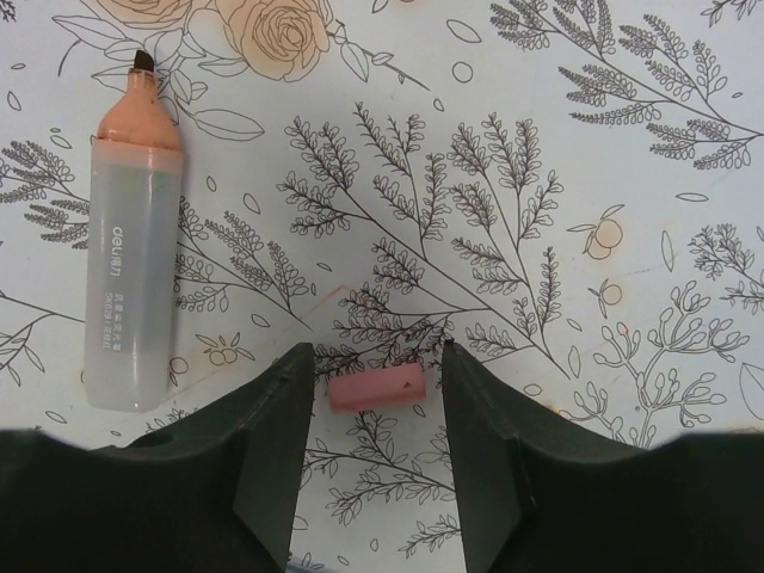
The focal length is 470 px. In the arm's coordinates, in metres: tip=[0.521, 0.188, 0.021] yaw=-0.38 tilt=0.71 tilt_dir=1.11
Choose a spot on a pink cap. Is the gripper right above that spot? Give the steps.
Pink cap: at (396, 384)
Going straight down, the gripper lands at: (377, 347)
Offset right in the image ≈ 0.005 m
Offset up in the image ≈ -0.011 m
Image right, in the arm's axes = (cos(yaw), sin(yaw)) = (cos(-0.38), sin(-0.38)) = (0.929, -0.371)
Image up, in the arm's axes = (-sin(yaw), cos(yaw)) = (0.371, 0.929)
Move = offset right * image right + offset up * image up = 0.005 * (0.929, -0.371) + (-0.011) * (0.371, 0.929) = (0.001, -0.012) m
New position = tip + move = (0.521, 0.188) + (0.001, -0.012) = (0.522, 0.176) m
Distance to move = sqrt(0.001^2 + (-0.012)^2) = 0.012 m
Lined up (within 0.02 m)? 0.012 < 0.02, so yes
